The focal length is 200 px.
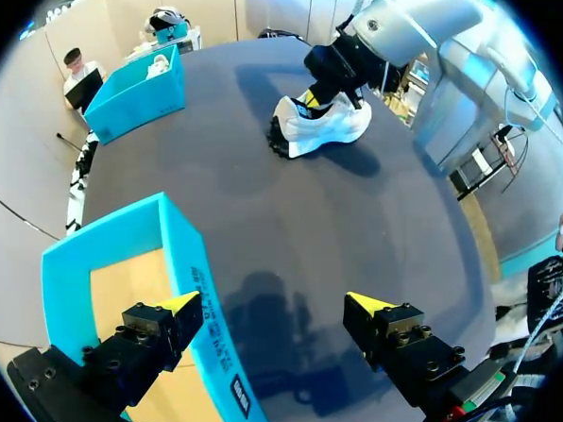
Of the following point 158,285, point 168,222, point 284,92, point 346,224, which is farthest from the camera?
point 284,92

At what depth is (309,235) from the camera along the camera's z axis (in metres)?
0.339

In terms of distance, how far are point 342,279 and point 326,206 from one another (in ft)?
0.449

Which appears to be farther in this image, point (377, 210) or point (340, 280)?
point (377, 210)

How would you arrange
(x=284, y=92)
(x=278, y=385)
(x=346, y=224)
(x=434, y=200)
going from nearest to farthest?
(x=278, y=385)
(x=346, y=224)
(x=434, y=200)
(x=284, y=92)

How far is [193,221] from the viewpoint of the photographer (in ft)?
1.105

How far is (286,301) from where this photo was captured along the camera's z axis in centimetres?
28.9

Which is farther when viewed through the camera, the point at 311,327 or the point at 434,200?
the point at 434,200

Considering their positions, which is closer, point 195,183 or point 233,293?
point 233,293

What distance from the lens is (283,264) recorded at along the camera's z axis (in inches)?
12.37

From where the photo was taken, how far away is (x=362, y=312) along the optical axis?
0.080 m

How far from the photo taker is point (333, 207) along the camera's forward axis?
0.366 meters

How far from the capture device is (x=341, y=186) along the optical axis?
388 millimetres

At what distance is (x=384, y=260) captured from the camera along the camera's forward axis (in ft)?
1.069

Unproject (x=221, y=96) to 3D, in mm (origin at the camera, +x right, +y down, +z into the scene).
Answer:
(-176, -346, 511)

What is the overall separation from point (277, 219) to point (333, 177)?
15.1 cm

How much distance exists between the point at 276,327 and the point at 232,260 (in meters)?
0.129

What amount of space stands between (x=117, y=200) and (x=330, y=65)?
0.496 metres

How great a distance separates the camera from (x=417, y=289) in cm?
30.2

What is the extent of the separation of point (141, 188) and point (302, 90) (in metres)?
0.532

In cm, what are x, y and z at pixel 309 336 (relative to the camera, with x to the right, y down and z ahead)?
(4.5, 19.4, 26.5)

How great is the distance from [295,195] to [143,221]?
0.855ft

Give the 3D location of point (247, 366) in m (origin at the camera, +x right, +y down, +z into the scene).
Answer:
(-0.051, 0.240, 0.236)
